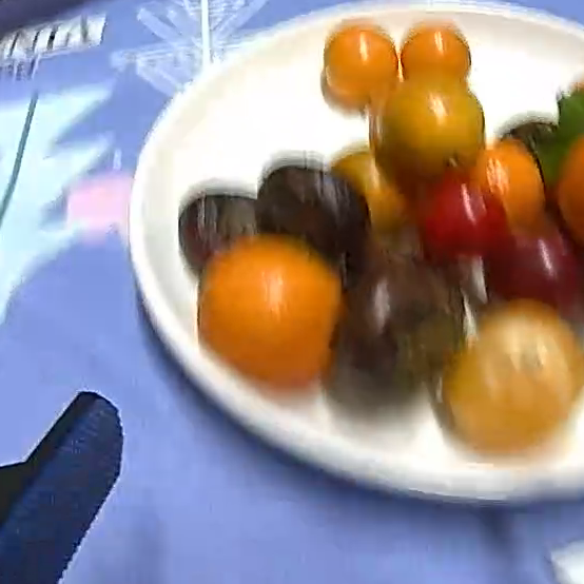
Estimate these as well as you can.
End to end, the dark round fruit at (307,203) spans about 3.8cm.
In this image, the depth of the dark round fruit at (307,203) is roughly 19.9cm.
The breadth of the dark round fruit at (307,203) is about 2.3cm.
